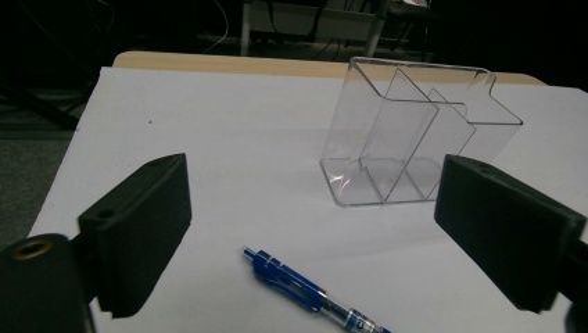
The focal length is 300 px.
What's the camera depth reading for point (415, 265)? About 8.7 inches
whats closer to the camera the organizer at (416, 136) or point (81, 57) The organizer at (416, 136)
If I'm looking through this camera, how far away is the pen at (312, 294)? About 7.2 inches
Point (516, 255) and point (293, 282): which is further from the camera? Point (293, 282)
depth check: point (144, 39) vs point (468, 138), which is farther Point (144, 39)
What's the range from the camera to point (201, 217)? About 8.7 inches
